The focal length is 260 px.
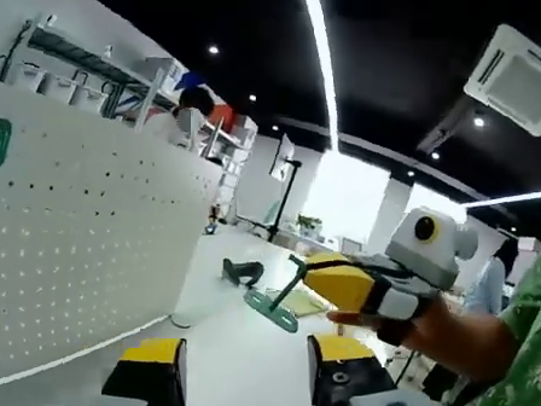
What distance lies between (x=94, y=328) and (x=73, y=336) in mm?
47

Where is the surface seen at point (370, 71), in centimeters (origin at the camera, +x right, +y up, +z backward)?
(127.2, 163.1, -271.9)

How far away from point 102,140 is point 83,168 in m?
0.039

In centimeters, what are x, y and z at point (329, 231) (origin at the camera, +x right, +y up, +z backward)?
(131.5, -61.9, -559.4)

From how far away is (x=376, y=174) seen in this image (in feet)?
18.425

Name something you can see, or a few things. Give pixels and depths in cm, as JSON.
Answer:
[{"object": "white pegboard", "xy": [32, 273], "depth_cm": 18.6}]

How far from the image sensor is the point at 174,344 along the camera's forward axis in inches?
3.60

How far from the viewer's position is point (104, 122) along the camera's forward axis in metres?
0.237

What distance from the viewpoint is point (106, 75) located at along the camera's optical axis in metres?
2.120

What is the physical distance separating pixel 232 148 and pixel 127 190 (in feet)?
15.637

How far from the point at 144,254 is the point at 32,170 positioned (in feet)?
0.831

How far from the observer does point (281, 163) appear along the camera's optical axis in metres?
2.223

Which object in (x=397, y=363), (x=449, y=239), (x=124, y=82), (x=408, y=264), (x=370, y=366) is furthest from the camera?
(x=124, y=82)

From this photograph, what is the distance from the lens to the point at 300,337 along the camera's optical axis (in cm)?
67.5

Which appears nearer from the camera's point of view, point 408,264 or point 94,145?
point 408,264

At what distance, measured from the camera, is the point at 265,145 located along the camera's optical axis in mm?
6002

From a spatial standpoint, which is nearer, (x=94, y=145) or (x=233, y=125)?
(x=94, y=145)

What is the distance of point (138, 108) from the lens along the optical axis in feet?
7.939
